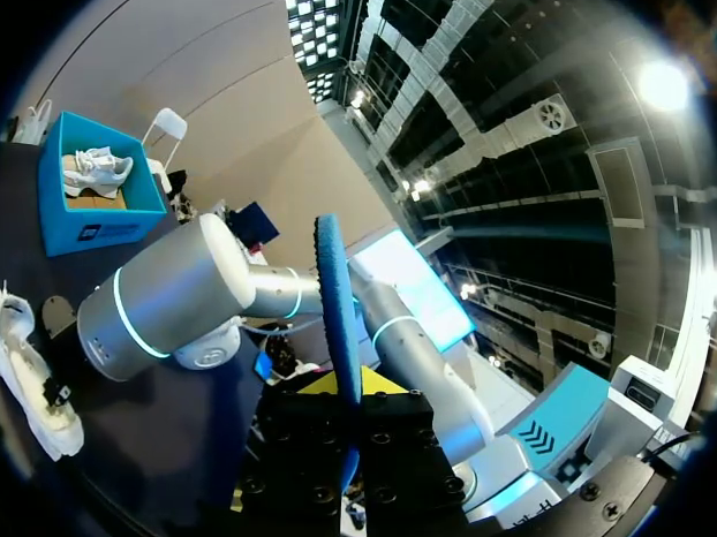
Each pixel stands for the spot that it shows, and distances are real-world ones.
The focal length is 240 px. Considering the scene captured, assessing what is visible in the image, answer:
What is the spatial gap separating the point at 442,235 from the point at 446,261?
1456mm

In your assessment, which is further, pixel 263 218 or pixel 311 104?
pixel 311 104

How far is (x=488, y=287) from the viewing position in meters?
6.770

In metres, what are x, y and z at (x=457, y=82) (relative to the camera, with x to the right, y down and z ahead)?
(2.045, -3.885, 3.665)

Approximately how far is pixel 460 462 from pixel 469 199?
257.03 inches

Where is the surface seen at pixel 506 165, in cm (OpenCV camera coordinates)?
(311.5, -219.1, 412.3)

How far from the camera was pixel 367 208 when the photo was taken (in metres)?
2.242

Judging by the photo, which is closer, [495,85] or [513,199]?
[495,85]

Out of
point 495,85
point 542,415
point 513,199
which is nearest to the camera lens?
point 542,415

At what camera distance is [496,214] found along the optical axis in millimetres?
5239

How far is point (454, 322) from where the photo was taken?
1.558 meters

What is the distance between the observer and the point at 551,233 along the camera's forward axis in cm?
375.8

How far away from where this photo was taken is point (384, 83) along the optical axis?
5.224m

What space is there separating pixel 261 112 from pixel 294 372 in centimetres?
235.9

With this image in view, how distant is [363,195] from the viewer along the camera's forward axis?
2.241 meters

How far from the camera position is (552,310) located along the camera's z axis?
15.211 ft

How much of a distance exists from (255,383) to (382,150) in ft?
25.860
